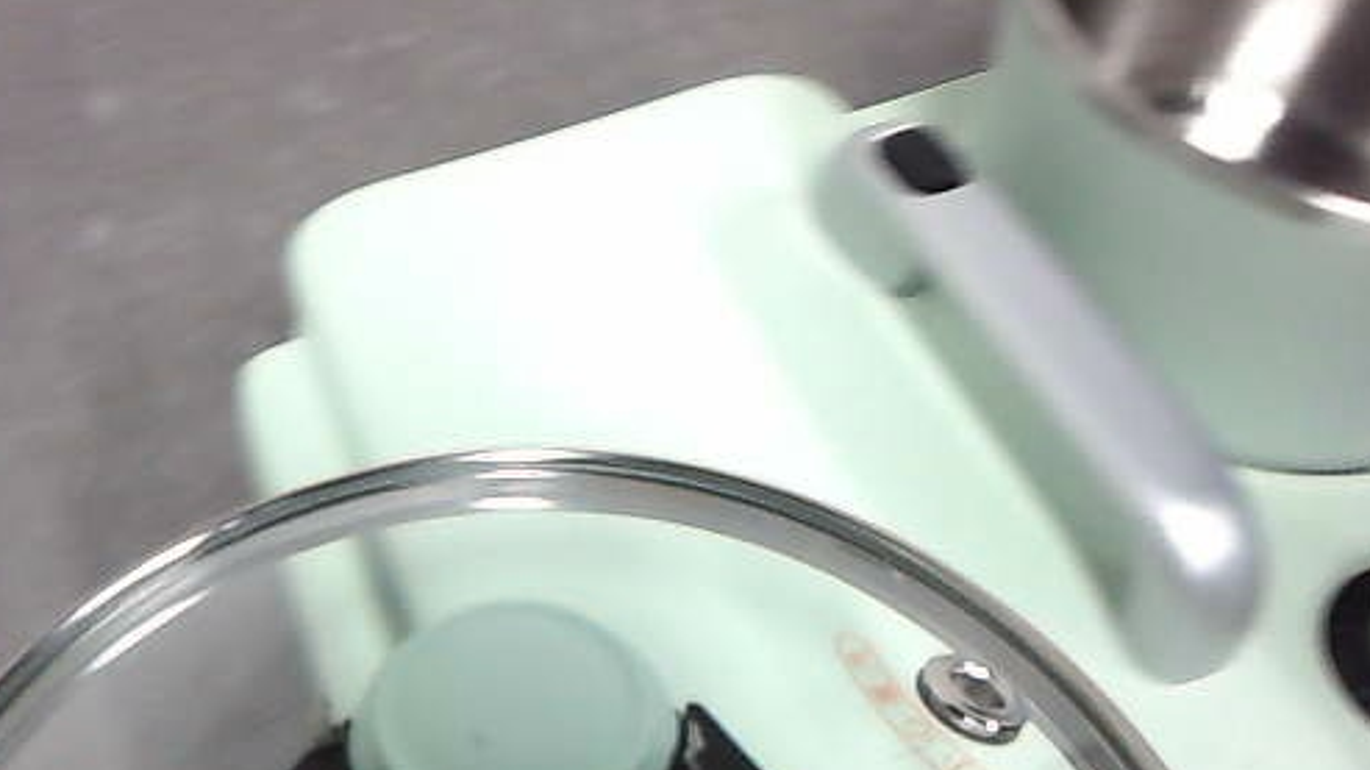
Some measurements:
Q: Of the two, the lid at (512, 618) and the chrome handle, which is closest to the camera?
A: Should be the lid.
Q: What is the length of the chrome handle at its widest or tallest, whichever is longer?
A: 13.5 cm or so.
